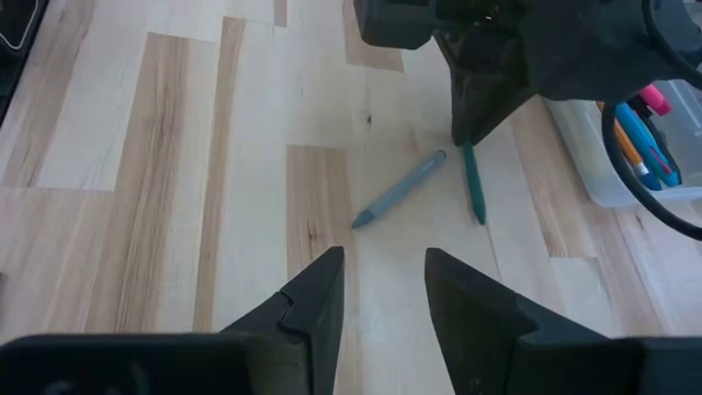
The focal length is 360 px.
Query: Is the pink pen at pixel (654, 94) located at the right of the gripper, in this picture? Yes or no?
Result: Yes
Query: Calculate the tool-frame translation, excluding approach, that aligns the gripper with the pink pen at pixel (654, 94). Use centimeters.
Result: right 24.7 / up 3.3
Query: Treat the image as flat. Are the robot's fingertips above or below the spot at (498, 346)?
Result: Above
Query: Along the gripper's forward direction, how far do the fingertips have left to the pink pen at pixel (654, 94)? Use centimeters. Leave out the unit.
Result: 22.1
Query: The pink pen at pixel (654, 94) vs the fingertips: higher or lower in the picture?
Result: Higher
